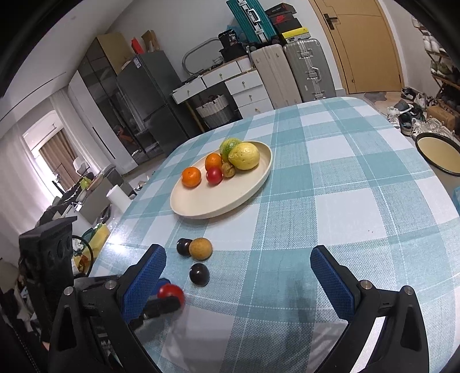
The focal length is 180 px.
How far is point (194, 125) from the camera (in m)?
1.91
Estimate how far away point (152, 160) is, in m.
2.41
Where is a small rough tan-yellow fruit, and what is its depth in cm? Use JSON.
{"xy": [200, 248], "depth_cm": 18.1}
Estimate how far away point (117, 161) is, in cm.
248.8
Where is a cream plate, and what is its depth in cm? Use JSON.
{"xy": [205, 201], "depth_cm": 27.1}
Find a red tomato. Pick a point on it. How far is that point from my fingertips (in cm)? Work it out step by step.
Where the fingertips would meet: pixel (239, 246), depth ~ 12.9 cm
Red tomato: pixel (214, 176), depth ~ 28.4 cm
Forward = object depth - fingertip depth = 28.4 - 12.9 = 15.5 cm
Right of the fingertips ~ -3.9 cm
Down from the fingertips ~ -7.2 cm
Total distance = sqrt(forward**2 + right**2 + down**2) = sqrt(15.5**2 + (-3.9)**2 + (-7.2)**2) = 17.5 cm
